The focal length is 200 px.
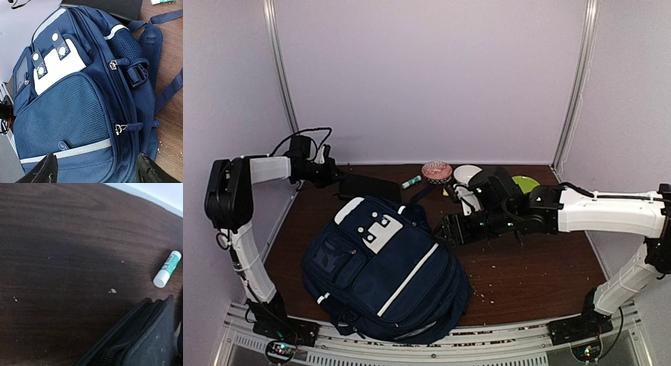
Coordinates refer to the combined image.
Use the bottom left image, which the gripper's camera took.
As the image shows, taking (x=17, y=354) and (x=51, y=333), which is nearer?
(x=17, y=354)

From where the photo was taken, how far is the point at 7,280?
0.20 metres

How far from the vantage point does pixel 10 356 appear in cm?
18.6

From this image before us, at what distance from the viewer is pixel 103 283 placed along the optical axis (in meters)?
0.27

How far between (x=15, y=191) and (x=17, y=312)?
14.6 centimetres

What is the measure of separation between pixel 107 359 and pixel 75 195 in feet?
0.78

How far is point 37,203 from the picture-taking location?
9.62 inches

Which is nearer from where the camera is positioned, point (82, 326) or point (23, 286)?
point (23, 286)

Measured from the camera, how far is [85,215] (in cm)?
28.0

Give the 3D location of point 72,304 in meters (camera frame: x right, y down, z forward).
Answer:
(-0.022, 0.035, 0.238)

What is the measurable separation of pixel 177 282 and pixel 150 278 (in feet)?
0.26

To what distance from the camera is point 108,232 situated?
29.5cm

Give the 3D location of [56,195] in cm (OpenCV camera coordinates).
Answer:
(-4.9, -10.7, 26.3)

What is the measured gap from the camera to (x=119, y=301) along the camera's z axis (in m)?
0.28

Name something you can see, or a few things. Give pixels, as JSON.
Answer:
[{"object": "black zip case", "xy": [143, 351]}]

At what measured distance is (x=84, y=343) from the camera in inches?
9.14

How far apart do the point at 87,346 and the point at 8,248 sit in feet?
0.47
